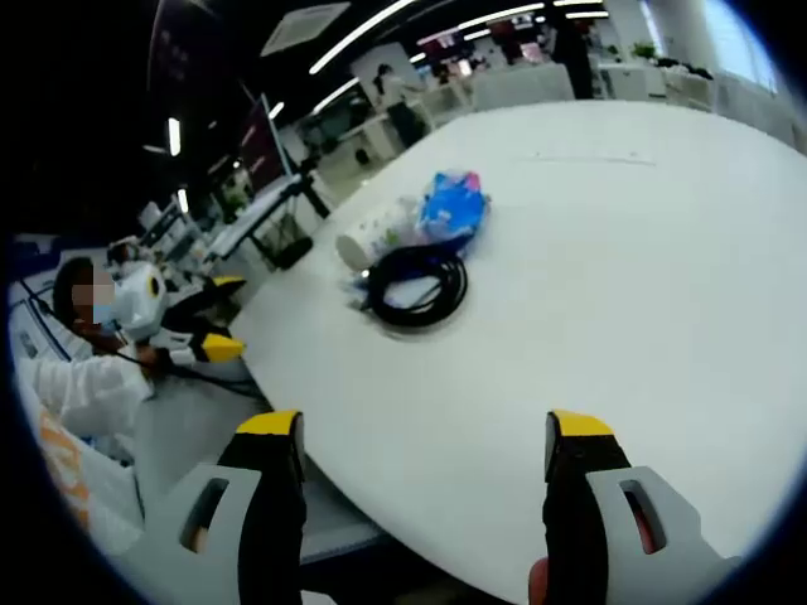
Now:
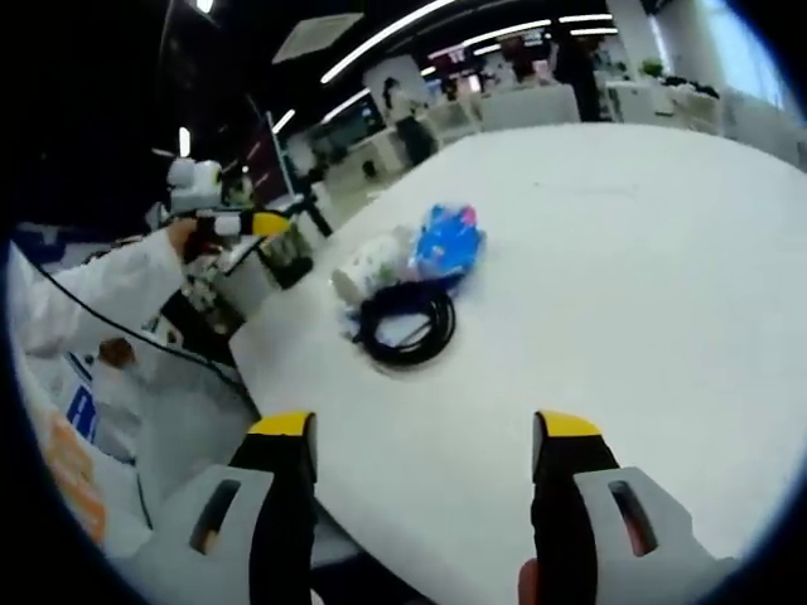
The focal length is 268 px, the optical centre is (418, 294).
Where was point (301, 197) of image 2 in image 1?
[299, 177]
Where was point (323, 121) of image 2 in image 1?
[312, 113]
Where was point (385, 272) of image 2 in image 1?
[391, 238]
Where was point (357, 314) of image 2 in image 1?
[364, 281]
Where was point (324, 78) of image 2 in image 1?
[313, 69]
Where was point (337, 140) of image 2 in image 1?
[328, 130]
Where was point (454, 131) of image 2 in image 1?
[446, 115]
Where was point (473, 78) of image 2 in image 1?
[463, 63]
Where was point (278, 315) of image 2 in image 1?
[279, 294]
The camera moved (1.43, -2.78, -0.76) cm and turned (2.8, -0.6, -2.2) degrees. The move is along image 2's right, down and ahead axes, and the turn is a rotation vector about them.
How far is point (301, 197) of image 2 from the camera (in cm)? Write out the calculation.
Match in image 1: (299, 177)
Lens distortion: too large to triangulate
Depth by eye ≈ 58.0 cm
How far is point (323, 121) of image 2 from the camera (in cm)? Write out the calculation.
Match in image 1: (312, 113)
Lens distortion: too large to triangulate
Depth by eye ≈ 410.5 cm
